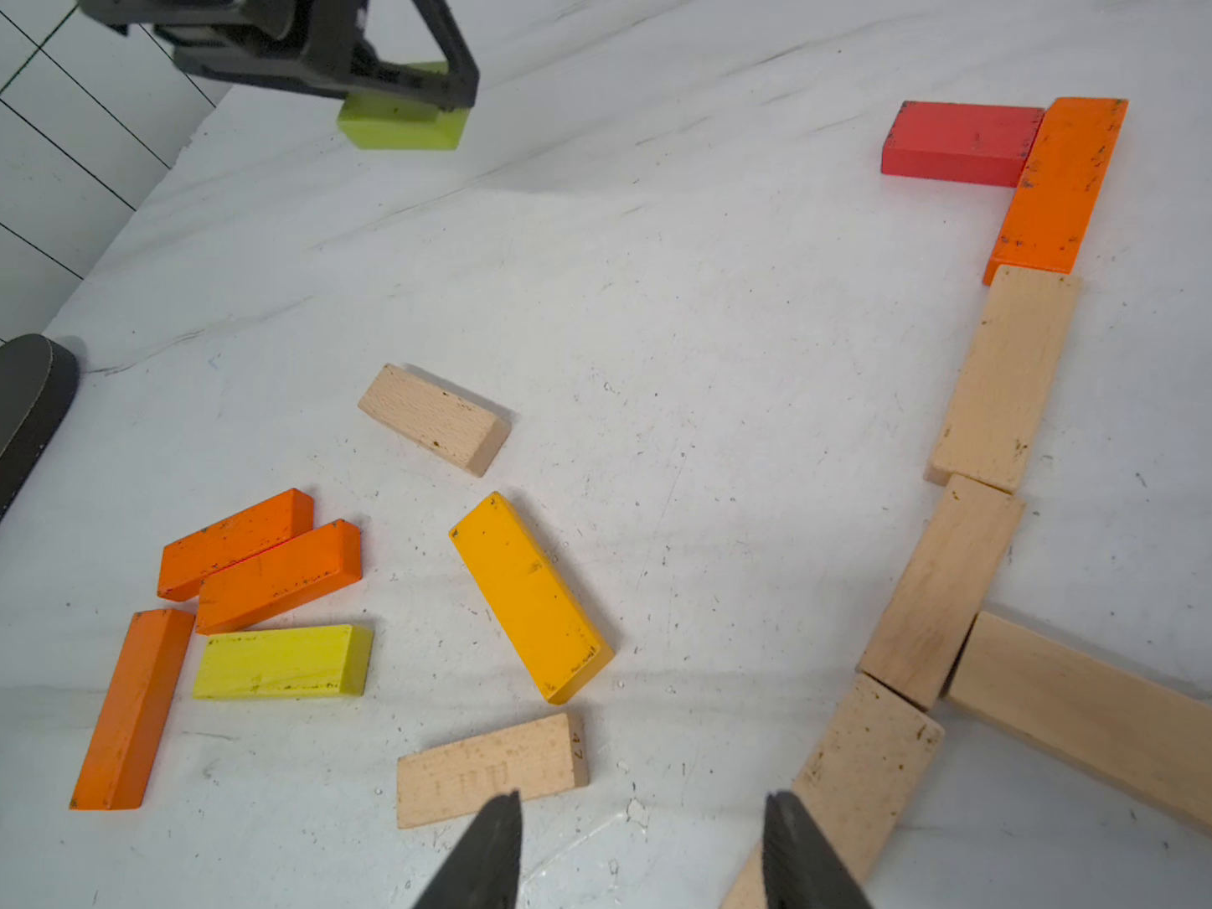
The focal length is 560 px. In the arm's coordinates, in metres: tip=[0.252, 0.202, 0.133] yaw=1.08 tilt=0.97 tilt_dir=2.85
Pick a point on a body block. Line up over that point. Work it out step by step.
Body block: at (1145, 739)
Where the gripper would land: (736, 822)
Offset right in the image ~ 0.120 m
Offset up in the image ~ 0.021 m
Image right, in the arm's axes = (cos(yaw), sin(yaw)) = (cos(1.08), sin(1.08)) = (0.471, 0.882)
Image up, in the arm's axes = (-sin(yaw), cos(yaw)) = (-0.882, 0.471)
Move = offset right * image right + offset up * image up = 0.120 * (0.471, 0.882) + 0.021 * (-0.882, 0.471) = (0.038, 0.116) m
Target = tip + move = (0.252, 0.202) + (0.038, 0.116) = (0.290, 0.318) m
Distance to move = sqrt(0.038**2 + 0.116**2) = 0.122 m
Already lined up (within 0.02 m)? 0.122 >= 0.02, so no
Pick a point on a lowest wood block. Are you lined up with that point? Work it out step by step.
Lowest wood block: at (839, 785)
Where the gripper would land: (736, 822)
Offset right in the image ~ 0.035 m
Offset up in the image ~ 0.011 m
Image right, in the arm's axes = (cos(yaw), sin(yaw)) = (cos(1.08), sin(1.08)) = (0.471, 0.882)
Image up, in the arm's axes = (-sin(yaw), cos(yaw)) = (-0.882, 0.471)
Move = offset right * image right + offset up * image up = 0.035 * (0.471, 0.882) + 0.011 * (-0.882, 0.471) = (0.007, 0.036) m
Target = tip + move = (0.252, 0.202) + (0.007, 0.036) = (0.259, 0.238) m
Distance to move = sqrt(0.007**2 + 0.036**2) = 0.037 m
Lined up (within 0.02 m)? 0.037 >= 0.02, so no
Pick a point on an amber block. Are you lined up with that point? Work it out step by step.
Amber block: at (529, 596)
Where the gripper would land: (736, 822)
Offset right in the image ~ -0.078 m
Offset up in the image ~ 0.076 m
Image right, in the arm's axes = (cos(yaw), sin(yaw)) = (cos(1.08), sin(1.08)) = (0.471, 0.882)
Image up, in the arm's axes = (-sin(yaw), cos(yaw)) = (-0.882, 0.471)
Move = offset right * image right + offset up * image up = -0.078 * (0.471, 0.882) + 0.076 * (-0.882, 0.471) = (-0.104, -0.033) m
Target = tip + move = (0.252, 0.202) + (-0.104, -0.033) = (0.148, 0.169) m
Distance to move = sqrt((-0.104)**2 + (-0.033)**2) = 0.109 m
Lined up (within 0.02 m)? 0.109 >= 0.02, so no
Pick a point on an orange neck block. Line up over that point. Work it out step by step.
Orange neck block: at (1061, 182)
Where the gripper would land: (736, 822)
Offset right in the image ~ 0.153 m
Offset up in the image ~ 0.222 m
Image right, in the arm's axes = (cos(yaw), sin(yaw)) = (cos(1.08), sin(1.08)) = (0.471, 0.882)
Image up, in the arm's axes = (-sin(yaw), cos(yaw)) = (-0.882, 0.471)
Move = offset right * image right + offset up * image up = 0.153 * (0.471, 0.882) + 0.222 * (-0.882, 0.471) = (-0.124, 0.240) m
Target = tip + move = (0.252, 0.202) + (-0.124, 0.240) = (0.128, 0.442) m
Distance to move = sqrt((-0.124)**2 + 0.240**2) = 0.270 m
Already lined up (within 0.02 m)? 0.270 >= 0.02, so no
